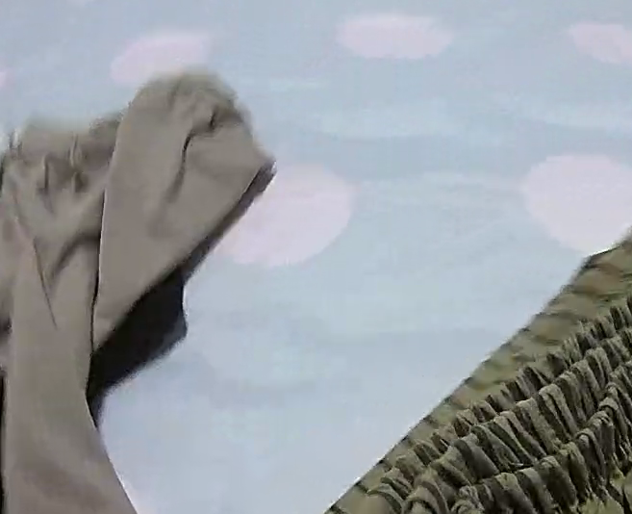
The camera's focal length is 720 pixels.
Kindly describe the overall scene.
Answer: A crumpled taupe piece of cloth occupies the left side, and ruched olive green fabric fills the lower right corner. Both are set against a pale blue cloth patterned with light pink spots. The image is somewhat blurry, particularly around the upper part of the taupe cloth.
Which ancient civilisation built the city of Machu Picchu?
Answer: The Inca civilisation
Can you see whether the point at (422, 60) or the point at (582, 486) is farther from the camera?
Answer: The point at (422, 60)
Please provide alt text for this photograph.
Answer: Taupe and olive green fabric items lie on a light blue surface with pale pink spots.
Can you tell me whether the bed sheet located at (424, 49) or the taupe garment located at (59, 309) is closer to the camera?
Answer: The taupe garment
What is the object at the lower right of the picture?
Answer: Gathered olive green fabric
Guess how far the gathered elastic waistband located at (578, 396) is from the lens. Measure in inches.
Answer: 5.8 inches
